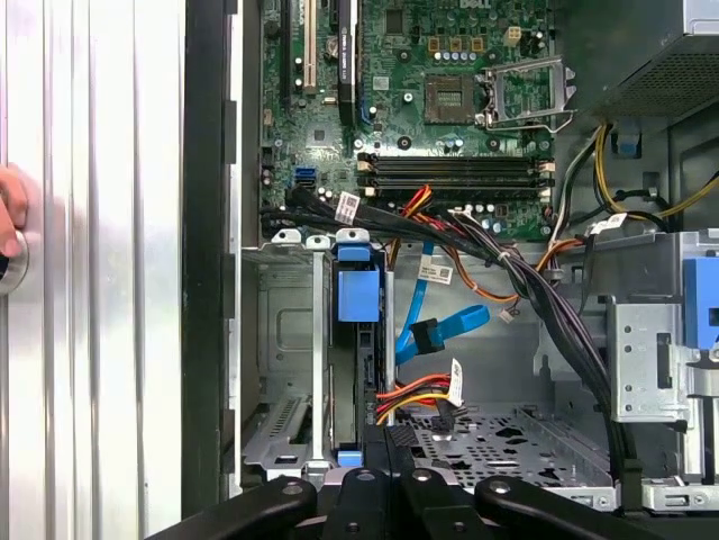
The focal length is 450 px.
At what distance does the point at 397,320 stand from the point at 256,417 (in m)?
0.139

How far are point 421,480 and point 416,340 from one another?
163 millimetres

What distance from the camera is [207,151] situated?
215 mm

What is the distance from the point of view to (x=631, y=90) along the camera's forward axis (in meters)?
0.303

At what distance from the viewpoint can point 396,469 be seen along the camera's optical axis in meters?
0.126

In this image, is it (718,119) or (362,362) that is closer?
(362,362)

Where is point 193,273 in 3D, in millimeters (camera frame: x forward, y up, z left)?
(213, 0, 78)

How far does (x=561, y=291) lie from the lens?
34.5 cm

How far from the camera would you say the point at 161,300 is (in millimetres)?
388

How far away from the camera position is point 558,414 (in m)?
0.368

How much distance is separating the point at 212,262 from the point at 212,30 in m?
0.113

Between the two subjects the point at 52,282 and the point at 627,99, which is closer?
the point at 627,99

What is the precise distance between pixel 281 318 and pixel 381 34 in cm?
25.8

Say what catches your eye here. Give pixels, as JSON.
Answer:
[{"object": "blue cable", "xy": [439, 331]}]

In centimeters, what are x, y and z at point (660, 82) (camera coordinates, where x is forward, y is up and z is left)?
(29.1, 12.7, -20.0)

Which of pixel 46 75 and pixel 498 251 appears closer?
pixel 498 251

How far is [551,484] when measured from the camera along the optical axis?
25.1 cm

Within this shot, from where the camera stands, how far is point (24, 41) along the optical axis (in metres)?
0.392
